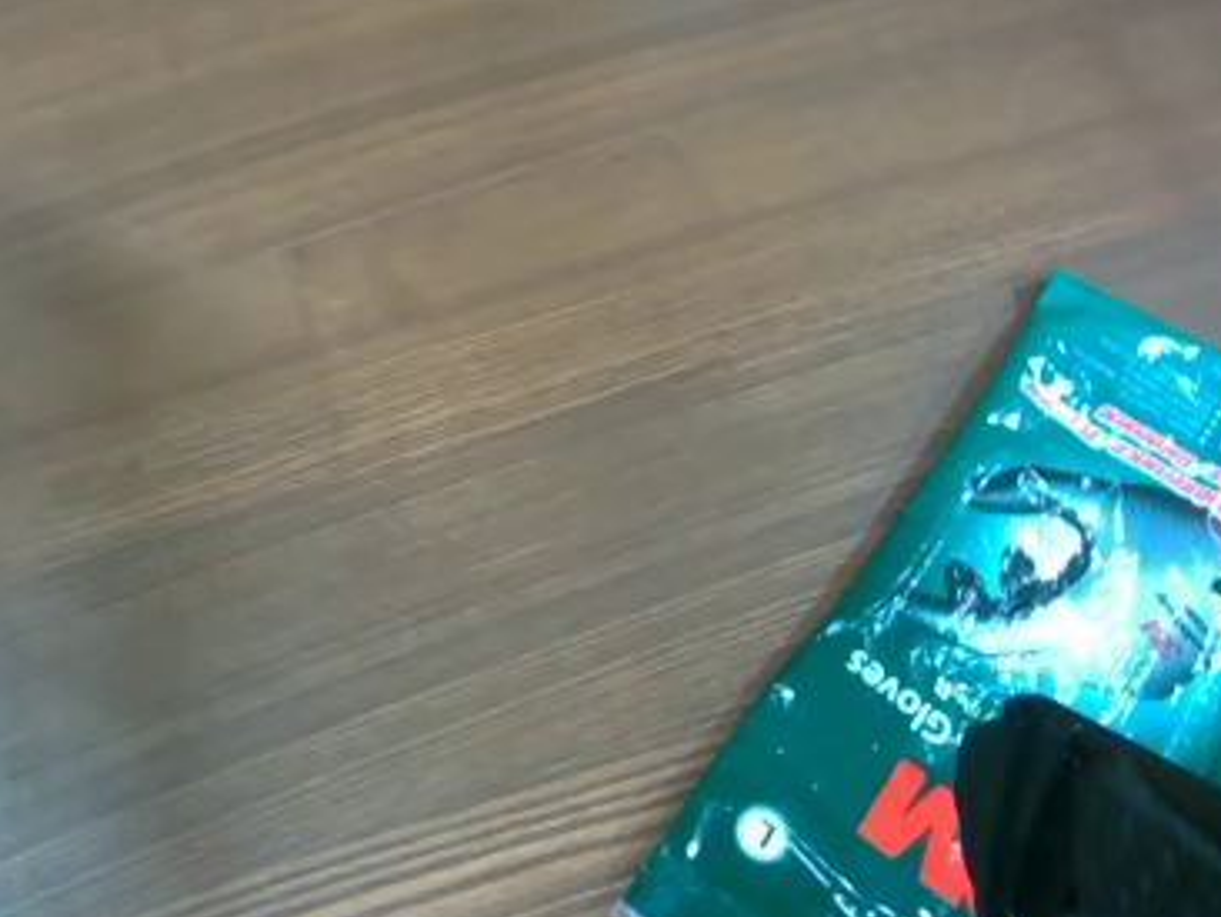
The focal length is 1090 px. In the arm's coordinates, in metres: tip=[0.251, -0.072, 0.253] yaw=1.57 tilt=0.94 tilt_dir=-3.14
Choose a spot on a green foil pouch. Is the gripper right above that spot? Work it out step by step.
Green foil pouch: at (1125, 555)
Spot straight below the gripper: (474, 879)
Gap right in the image ≈ 0.221 m
Gap up in the image ≈ 0.100 m
Image right, in the arm's axes = (cos(yaw), sin(yaw)) = (cos(1.57), sin(1.57)) = (0.001, 1.000)
Image up, in the arm's axes = (-sin(yaw), cos(yaw)) = (-1.000, 0.001)
Move = gap right × image right + gap up × image up = 0.221 × (0.001, 1.000) + 0.100 × (-1.000, 0.001) = (-0.100, 0.221) m
New position = tip + move = (0.251, -0.072) + (-0.100, 0.221) = (0.151, 0.149) m
Length of the move = √((-0.100)² + 0.221²) = 0.243 m
Lined up (within 0.02 m)? 0.243 ≥ 0.02, so no
